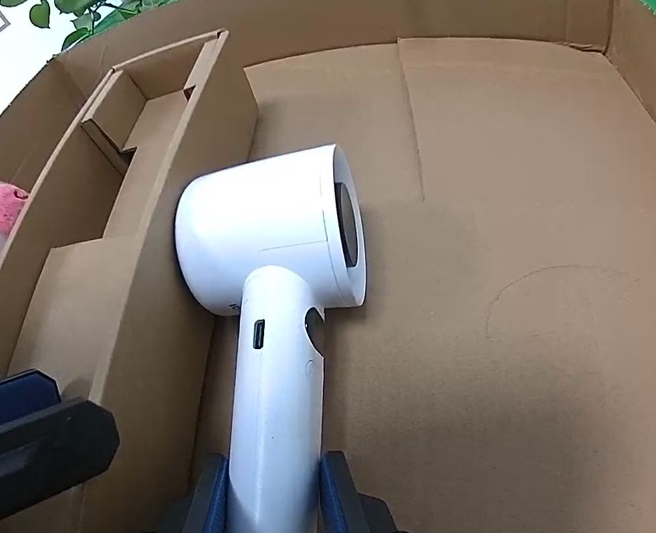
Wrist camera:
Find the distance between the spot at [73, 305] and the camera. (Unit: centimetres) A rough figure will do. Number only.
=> 14
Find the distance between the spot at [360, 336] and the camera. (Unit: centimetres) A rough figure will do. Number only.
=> 16
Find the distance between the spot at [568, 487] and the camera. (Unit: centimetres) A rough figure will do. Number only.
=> 11
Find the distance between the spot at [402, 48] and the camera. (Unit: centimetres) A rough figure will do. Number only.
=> 28
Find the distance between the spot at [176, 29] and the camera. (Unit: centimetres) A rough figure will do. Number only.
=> 28
